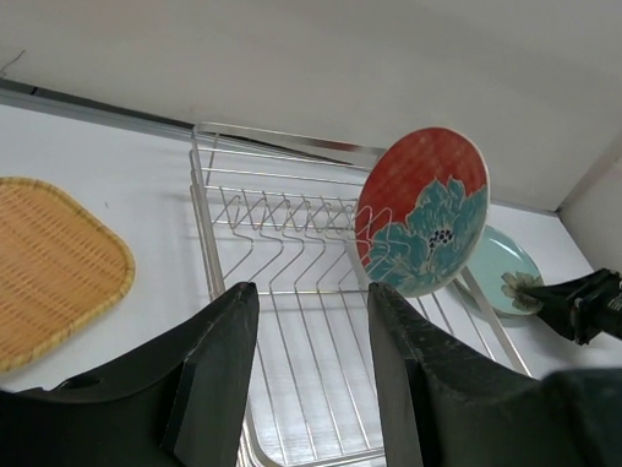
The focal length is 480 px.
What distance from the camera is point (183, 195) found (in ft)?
2.073

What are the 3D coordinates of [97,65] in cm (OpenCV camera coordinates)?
(-28.4, -22.3, 64.6)

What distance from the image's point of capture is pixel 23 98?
0.637 metres

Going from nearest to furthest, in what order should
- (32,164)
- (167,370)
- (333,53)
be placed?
(167,370)
(32,164)
(333,53)

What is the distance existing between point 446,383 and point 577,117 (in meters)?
0.960

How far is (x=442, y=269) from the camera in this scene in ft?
1.792

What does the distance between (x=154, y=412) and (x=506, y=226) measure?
3.003 ft

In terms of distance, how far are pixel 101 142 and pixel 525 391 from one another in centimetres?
68.0

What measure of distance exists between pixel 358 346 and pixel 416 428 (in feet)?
1.678

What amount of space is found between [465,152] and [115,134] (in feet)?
1.513

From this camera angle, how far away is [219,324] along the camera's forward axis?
0.106m

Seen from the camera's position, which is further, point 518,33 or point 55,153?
point 518,33

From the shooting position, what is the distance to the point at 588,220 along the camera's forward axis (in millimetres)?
996

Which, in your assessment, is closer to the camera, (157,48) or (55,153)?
(55,153)

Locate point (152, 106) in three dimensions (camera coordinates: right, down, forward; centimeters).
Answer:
(-23.0, -18.5, 70.3)

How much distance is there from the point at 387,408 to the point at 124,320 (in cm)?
43.2

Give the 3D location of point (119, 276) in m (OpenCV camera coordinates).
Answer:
(-0.197, 0.044, 0.498)

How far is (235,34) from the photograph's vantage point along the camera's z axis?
0.649 m

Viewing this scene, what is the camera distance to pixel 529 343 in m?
0.687

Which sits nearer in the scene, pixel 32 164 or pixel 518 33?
pixel 32 164

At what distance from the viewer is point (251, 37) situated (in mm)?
655

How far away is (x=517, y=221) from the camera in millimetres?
924

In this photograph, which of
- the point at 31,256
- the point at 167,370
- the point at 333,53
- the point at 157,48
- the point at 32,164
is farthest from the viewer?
the point at 333,53
